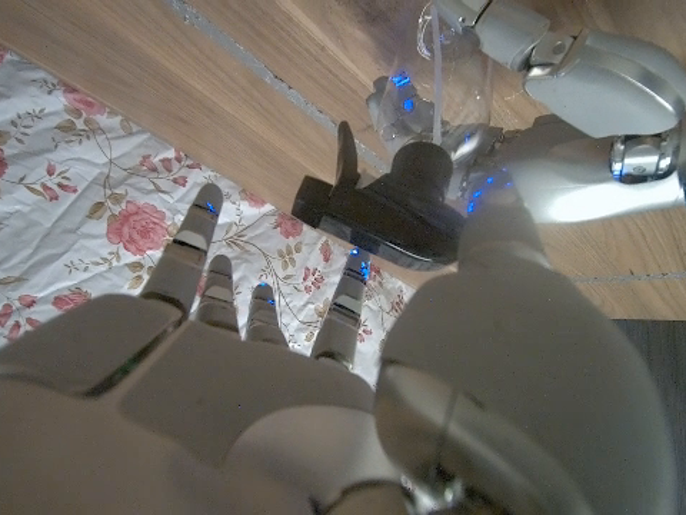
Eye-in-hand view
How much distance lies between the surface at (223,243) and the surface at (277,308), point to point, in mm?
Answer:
147 millimetres
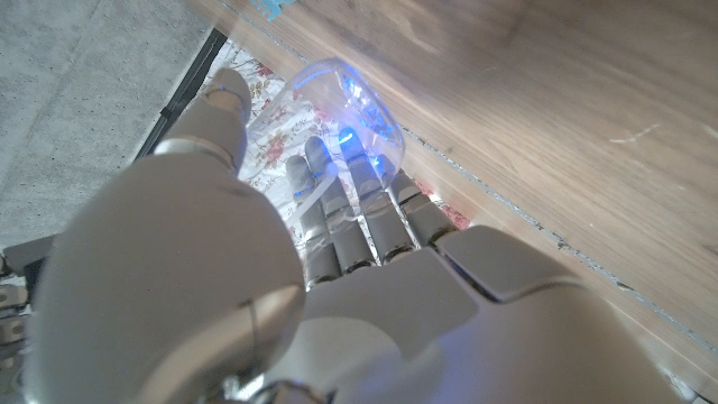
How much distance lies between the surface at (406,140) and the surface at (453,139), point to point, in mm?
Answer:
109 millimetres
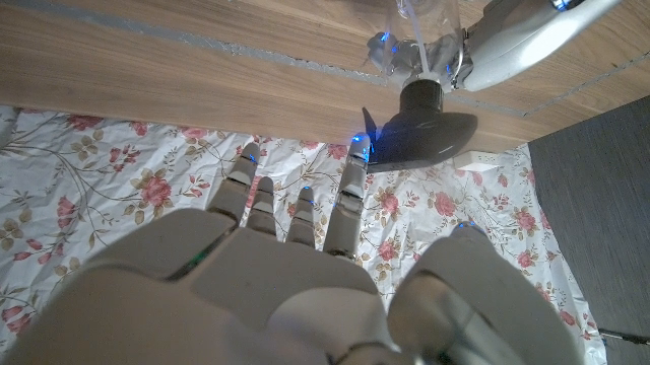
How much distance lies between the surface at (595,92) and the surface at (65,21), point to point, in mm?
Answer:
954 millimetres
